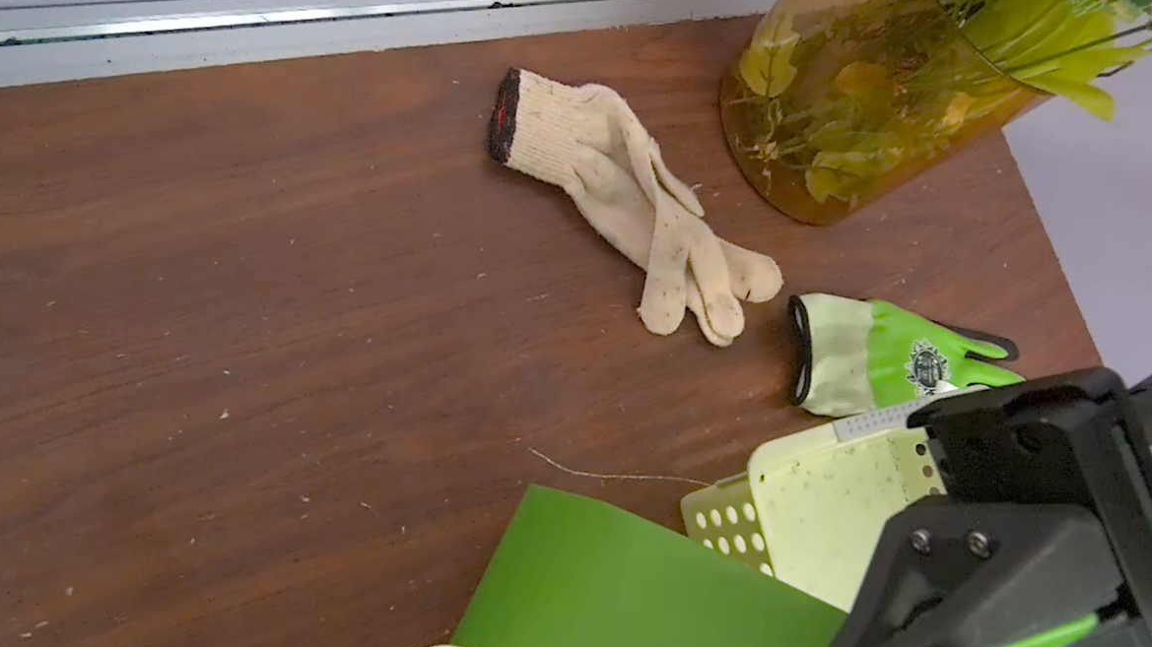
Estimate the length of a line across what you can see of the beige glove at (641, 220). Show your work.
Physical size ≈ 21.2 cm
Opposite edges: (507, 75), (742, 328)
Size in pixels = √((742 - 507)² + (328 - 75)²) = 345 px
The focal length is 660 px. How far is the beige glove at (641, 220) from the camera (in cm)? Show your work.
Distance = focal length × physical size / size in pixels = 660 × 21.2 / 345 = 40.6 cm
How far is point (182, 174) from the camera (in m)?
0.336
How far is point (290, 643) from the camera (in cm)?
30.8
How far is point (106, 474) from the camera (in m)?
0.295
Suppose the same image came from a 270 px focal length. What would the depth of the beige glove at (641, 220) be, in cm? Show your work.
Distance = focal length × physical size / size in pixels = 270 × 21.2 / 345 = 16.6 cm
